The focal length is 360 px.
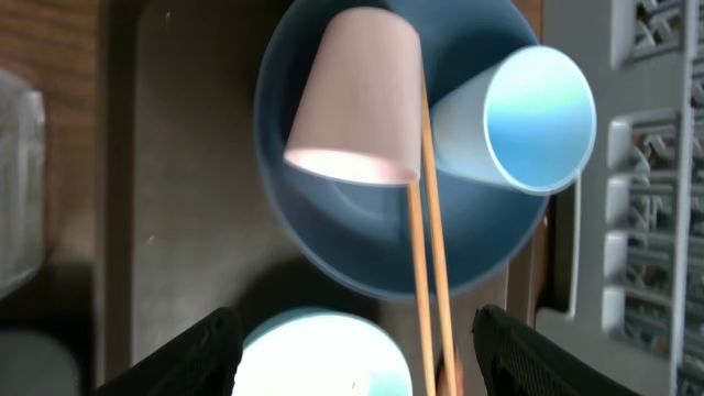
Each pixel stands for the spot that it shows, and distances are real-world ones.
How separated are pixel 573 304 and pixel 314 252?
214mm

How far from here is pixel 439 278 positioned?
21.4 cm

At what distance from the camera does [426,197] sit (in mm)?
246

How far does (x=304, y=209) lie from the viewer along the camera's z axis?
0.716 ft

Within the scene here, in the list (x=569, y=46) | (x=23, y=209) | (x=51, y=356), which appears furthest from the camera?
(x=569, y=46)

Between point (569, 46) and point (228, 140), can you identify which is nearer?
point (228, 140)

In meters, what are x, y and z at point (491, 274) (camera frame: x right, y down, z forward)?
(0.088, 0.049, 0.229)

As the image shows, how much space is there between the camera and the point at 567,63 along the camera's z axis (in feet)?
0.621

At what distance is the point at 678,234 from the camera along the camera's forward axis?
21.5cm

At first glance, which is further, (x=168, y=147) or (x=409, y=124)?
(x=168, y=147)

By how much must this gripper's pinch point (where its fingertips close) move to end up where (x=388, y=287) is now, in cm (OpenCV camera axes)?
(2.1, 2.0, 11.9)

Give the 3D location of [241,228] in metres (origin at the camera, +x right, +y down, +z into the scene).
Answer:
(-0.071, 0.019, 0.225)

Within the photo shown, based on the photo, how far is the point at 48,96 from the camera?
7.48 inches

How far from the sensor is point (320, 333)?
225 millimetres

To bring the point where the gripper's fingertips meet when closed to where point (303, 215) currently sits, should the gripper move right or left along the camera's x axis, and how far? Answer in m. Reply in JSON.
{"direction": "left", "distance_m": 0.030}

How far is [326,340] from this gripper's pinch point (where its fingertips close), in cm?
14.8

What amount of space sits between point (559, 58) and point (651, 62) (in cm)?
8.9

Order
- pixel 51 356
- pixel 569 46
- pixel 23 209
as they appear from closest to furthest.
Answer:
pixel 23 209
pixel 51 356
pixel 569 46

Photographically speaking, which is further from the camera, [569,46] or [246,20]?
[569,46]

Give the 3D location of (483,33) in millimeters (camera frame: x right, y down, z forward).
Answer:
(86, -110, 236)

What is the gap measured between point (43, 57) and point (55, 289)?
125 mm

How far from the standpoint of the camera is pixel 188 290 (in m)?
0.217

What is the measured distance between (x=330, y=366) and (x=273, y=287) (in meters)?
0.066

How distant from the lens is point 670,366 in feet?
0.722

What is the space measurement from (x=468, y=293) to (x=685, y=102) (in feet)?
0.604

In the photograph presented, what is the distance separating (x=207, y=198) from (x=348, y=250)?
93 mm

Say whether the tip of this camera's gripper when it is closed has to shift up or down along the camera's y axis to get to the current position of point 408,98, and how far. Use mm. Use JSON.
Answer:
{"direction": "up", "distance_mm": 85}
